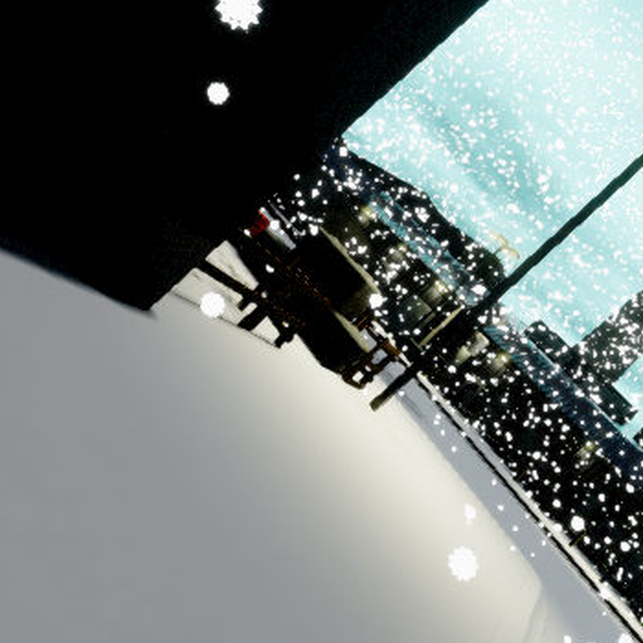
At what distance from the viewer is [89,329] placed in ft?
15.3

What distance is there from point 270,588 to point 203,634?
940 millimetres

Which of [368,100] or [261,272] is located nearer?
[368,100]

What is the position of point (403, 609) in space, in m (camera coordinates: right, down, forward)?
(0.79, 2.65, 5.98)

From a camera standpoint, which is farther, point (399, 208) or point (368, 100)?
point (399, 208)

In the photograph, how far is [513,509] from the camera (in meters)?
25.3

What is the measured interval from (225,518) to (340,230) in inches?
1448

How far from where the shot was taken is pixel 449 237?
49347 millimetres

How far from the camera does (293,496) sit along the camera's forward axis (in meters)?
5.68

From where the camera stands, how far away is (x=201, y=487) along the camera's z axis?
4388mm

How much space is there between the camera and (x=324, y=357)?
1261 centimetres

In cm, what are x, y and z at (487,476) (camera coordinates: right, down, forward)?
(736, 661, 2678)

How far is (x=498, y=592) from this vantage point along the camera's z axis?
395 inches

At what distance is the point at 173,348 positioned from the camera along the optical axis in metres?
5.86

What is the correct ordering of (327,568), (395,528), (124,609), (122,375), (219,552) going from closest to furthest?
1. (124,609)
2. (219,552)
3. (122,375)
4. (327,568)
5. (395,528)

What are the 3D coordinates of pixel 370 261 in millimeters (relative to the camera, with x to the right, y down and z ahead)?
(3925, -4899, 45975)

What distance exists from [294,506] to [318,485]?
0.96m

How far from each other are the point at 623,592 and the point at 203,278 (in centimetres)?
4313

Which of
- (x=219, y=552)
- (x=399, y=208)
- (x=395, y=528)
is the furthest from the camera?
(x=399, y=208)

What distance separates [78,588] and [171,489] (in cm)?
121

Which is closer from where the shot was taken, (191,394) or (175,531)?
(175,531)

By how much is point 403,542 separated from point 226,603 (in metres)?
4.29

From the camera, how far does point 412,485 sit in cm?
1051
